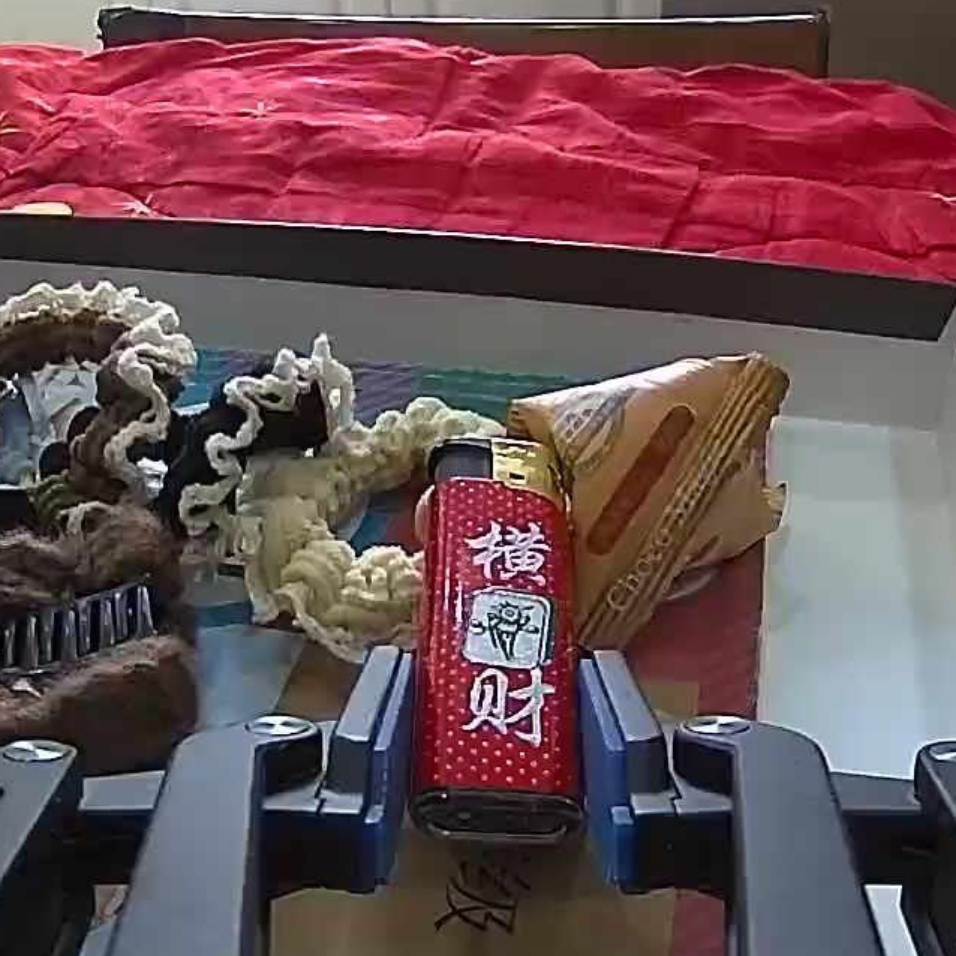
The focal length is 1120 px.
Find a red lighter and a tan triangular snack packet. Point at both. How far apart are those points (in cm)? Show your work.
Red lighter: at (493, 655), depth ~ 13.7 cm
Tan triangular snack packet: at (660, 453), depth ~ 19.3 cm
Gap across the image ~ 3.7 cm
Depth gap = 19.3 - 13.7 = 5.6 cm
Straight-line distance = sqrt(gap across the image**2 + depth gap**2) = sqrt(3.7**2 + 5.6**2) = 6.7 cm
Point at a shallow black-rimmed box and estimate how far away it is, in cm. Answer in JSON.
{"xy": [919, 609], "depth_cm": 20.6}
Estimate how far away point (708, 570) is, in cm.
21.2
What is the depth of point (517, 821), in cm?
12.7
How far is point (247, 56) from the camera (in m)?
0.542
